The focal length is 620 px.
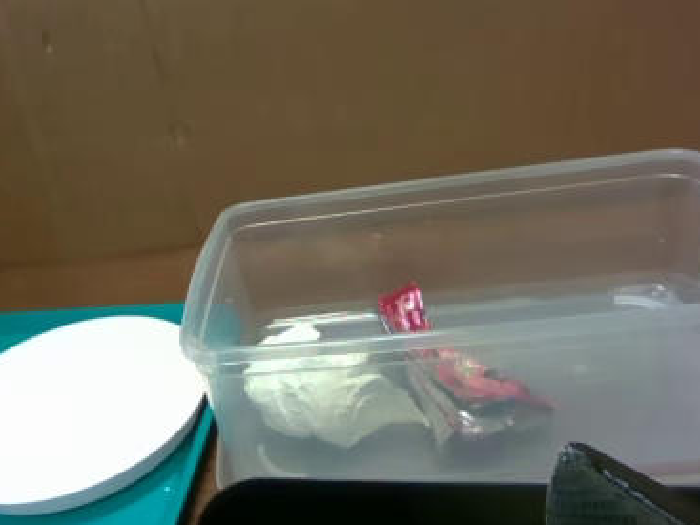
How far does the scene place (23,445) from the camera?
0.37 metres

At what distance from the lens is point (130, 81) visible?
1.820ft

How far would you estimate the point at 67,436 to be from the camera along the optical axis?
372 mm

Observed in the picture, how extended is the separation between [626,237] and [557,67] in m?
0.20

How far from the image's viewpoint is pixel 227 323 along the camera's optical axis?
1.190ft

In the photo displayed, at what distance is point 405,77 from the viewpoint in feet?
1.87

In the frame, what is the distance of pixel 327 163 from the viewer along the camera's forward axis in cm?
60.4

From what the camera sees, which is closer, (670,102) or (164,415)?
(164,415)

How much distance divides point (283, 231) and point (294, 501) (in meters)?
0.20

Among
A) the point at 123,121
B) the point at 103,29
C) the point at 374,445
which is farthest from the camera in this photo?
the point at 123,121

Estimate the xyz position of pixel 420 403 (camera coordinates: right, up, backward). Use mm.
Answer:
(32, -65, -298)

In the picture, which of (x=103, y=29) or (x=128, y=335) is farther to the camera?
(x=103, y=29)

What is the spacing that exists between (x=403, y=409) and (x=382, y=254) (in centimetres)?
17.2

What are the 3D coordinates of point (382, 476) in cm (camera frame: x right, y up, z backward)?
(1.5, -10.8, -32.3)

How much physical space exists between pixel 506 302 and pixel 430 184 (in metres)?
0.11

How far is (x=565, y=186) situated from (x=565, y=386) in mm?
184

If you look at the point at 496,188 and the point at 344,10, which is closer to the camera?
the point at 496,188

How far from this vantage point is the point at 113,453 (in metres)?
0.35

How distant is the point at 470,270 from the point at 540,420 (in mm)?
175

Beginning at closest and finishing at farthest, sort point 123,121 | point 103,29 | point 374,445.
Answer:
point 374,445
point 103,29
point 123,121

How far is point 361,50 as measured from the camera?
0.56m

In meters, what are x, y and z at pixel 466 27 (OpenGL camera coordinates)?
(0.099, 0.204, -0.554)

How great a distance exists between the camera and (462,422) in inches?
11.98
